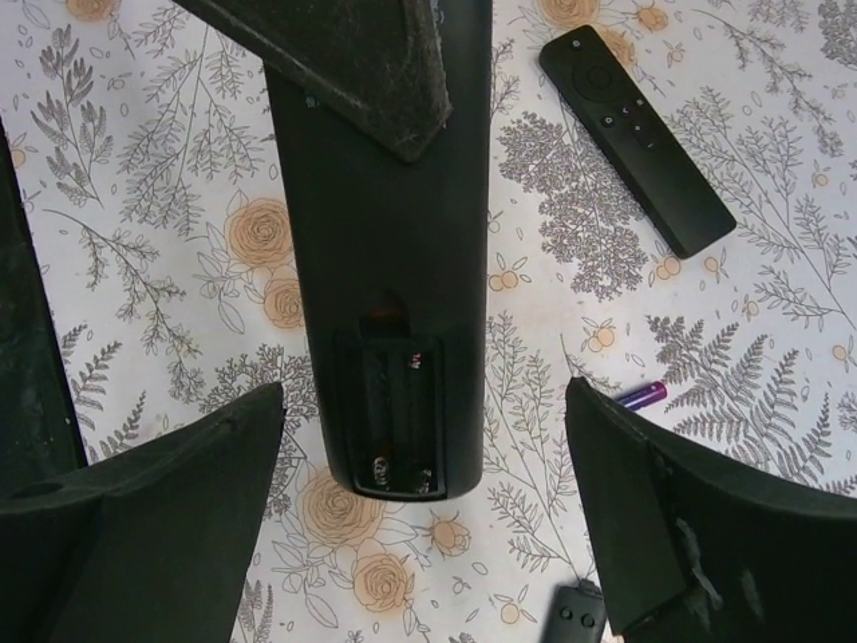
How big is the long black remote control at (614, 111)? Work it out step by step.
True span ≈ 14.8 cm
Edge pixels: (561, 37), (710, 245)
Apparent span = √((710 - 561)² + (245 - 37)²) = 256 px
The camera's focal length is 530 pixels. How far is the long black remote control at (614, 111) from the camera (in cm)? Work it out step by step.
Distance = focal length · true span / apparent span = 530 · 14.8 / 256 = 30.6 cm
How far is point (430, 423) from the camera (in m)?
0.14
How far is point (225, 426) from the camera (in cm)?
10.9
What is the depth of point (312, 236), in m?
0.12
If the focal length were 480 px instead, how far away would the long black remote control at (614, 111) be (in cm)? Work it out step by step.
Distance = focal length · true span / apparent span = 480 · 14.8 / 256 = 27.8 cm
